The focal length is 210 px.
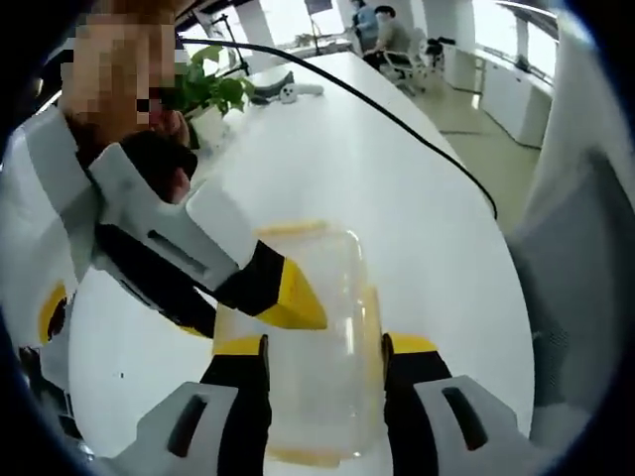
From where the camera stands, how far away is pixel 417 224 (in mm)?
233

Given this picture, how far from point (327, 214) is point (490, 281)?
0.708ft

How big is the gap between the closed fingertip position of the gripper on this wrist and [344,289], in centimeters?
8.8

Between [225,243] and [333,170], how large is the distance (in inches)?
10.93

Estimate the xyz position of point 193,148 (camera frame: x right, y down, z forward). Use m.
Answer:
(-0.331, -0.233, 0.431)

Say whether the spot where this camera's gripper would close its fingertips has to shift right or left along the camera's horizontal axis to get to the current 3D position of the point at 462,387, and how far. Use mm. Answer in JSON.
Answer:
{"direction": "right", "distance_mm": 52}

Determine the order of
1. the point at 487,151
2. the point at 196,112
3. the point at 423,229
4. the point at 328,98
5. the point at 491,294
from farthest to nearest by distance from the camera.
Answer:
the point at 487,151, the point at 328,98, the point at 196,112, the point at 423,229, the point at 491,294

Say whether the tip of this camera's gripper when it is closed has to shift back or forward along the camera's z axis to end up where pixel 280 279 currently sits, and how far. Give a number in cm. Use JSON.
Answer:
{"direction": "back", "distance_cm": 4.0}

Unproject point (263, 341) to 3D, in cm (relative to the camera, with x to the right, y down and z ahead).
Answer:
(-3.1, 5.3, 9.7)

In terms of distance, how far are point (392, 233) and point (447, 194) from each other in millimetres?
106

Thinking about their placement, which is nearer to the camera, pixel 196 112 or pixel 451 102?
pixel 196 112

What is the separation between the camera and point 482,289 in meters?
0.173

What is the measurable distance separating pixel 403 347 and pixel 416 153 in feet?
1.029

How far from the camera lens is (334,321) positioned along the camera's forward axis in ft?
0.630

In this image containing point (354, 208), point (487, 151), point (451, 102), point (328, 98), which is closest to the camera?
point (354, 208)

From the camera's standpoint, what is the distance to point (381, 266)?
0.707 feet

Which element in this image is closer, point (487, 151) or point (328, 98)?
point (328, 98)

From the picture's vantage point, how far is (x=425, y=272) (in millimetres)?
201

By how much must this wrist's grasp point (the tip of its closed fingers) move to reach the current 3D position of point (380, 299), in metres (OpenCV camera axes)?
(0.059, 0.010, 0.073)

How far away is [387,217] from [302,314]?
18.8 centimetres

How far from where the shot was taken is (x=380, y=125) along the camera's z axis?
36.8 centimetres

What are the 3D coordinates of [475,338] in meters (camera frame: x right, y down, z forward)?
(0.150, 0.098, 0.149)

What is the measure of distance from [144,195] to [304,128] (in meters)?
0.433

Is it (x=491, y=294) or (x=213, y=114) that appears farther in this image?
(x=213, y=114)

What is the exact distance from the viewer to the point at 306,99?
53.0 cm

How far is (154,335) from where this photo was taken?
0.216m

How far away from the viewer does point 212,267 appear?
0.214 ft
